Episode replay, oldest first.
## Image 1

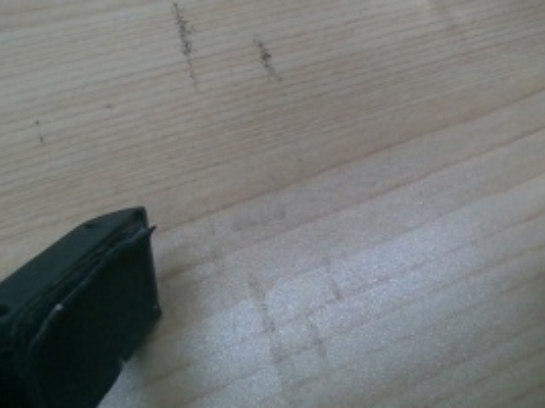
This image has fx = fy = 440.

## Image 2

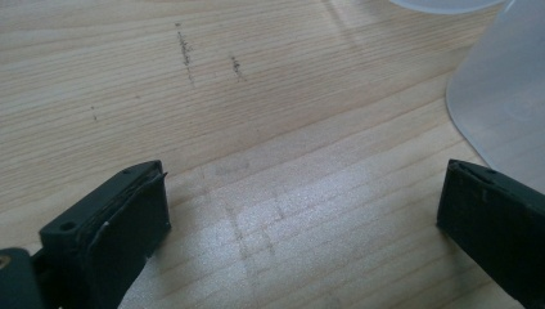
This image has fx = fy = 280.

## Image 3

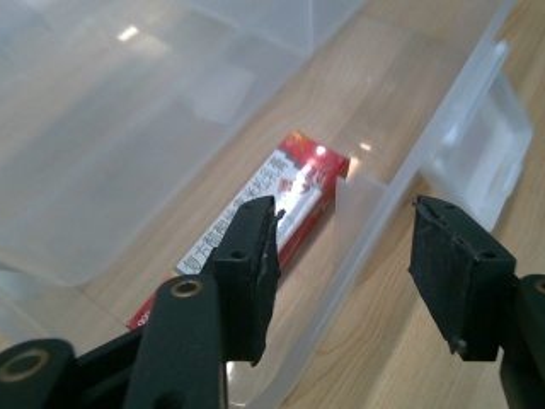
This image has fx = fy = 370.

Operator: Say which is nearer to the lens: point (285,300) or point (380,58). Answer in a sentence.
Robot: The nearer to the camera, of point (285,300) and point (380,58), is point (285,300).
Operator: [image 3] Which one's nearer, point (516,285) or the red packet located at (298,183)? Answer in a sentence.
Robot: Measured from the camera, the closer of point (516,285) and the red packet located at (298,183) is point (516,285).
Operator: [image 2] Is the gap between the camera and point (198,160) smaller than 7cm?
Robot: No
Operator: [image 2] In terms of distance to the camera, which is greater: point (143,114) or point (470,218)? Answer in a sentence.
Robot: Looking at point (143,114) and point (470,218), the one further back is point (143,114).
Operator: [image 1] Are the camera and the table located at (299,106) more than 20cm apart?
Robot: No
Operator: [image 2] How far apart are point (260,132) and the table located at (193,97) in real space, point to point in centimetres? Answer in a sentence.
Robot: The segment joining point (260,132) and the table located at (193,97) has a length of 3.5cm.
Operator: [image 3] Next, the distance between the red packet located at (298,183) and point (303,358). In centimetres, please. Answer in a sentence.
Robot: The vector from the red packet located at (298,183) to point (303,358) has a length of 9.4cm.
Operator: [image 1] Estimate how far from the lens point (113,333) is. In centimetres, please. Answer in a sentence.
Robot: The depth of point (113,333) is 7.5cm.
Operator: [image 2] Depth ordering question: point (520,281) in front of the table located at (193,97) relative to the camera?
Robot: Yes
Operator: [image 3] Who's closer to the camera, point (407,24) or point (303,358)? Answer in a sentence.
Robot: When point (407,24) and point (303,358) are compared by distance to the camera, the closer is point (303,358).
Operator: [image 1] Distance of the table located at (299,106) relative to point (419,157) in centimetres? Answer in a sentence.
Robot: The direct distance between point (419,157) and the table located at (299,106) works out to 3.5cm.
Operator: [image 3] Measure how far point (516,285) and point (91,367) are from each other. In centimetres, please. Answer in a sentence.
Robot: A string stretched from point (516,285) to point (91,367) would measure 7.7cm.
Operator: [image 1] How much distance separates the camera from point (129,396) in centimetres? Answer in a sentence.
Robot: The z-distance from the camera to point (129,396) is 9.4cm.
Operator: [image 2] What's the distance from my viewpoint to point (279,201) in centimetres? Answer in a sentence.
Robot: The photo places point (279,201) at a depth of 10.0cm.
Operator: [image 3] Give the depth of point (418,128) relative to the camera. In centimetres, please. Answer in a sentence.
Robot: Measured from the camera, point (418,128) is 25.3cm away.
